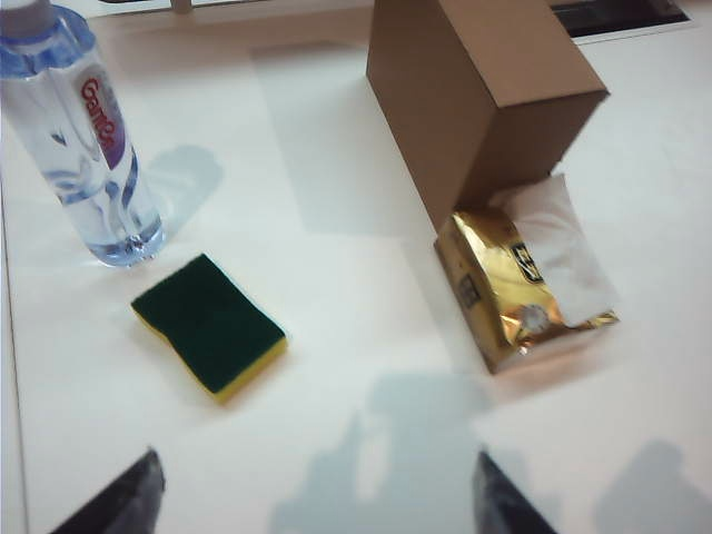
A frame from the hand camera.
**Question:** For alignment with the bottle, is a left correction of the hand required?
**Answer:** Yep.

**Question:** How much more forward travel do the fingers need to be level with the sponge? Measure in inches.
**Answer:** 10.1 inches.

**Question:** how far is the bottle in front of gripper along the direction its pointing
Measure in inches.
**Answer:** 9.4 inches.

